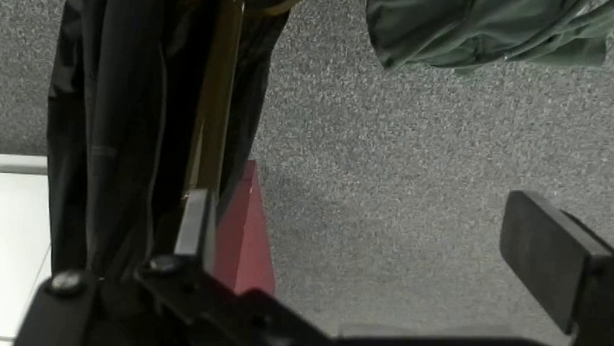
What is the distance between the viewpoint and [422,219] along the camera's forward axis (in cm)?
262.2

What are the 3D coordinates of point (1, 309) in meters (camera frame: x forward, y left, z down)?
(1.931, 1.155, 0.516)

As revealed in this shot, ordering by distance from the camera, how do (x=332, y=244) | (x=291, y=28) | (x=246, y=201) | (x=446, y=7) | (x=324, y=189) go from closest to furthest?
(x=446, y=7) < (x=291, y=28) < (x=246, y=201) < (x=324, y=189) < (x=332, y=244)

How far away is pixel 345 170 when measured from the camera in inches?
91.75

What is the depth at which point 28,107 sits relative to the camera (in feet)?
6.916

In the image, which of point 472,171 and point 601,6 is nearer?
point 601,6

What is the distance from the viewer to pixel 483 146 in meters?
2.124

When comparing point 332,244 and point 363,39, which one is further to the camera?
point 332,244

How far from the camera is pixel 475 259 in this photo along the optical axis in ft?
9.569

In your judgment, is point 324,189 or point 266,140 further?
point 324,189

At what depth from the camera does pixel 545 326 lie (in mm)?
3621

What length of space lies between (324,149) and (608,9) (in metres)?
1.345

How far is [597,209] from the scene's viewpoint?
2433mm

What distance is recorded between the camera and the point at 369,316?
375.9 centimetres

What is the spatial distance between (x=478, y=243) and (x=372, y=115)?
1.133 metres

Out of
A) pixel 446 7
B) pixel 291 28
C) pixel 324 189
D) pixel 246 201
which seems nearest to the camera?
pixel 446 7

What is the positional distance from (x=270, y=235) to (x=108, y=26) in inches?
88.89

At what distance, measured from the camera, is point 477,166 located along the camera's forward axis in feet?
7.327

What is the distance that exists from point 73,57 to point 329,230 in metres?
2.114

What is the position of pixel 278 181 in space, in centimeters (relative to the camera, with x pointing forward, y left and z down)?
(244.1, 13.3, 4.0)

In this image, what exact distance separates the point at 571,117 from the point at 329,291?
6.369ft

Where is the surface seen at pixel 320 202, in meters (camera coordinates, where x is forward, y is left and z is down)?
(2.557, -0.060, 0.137)

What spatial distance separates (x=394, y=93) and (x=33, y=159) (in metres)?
1.672
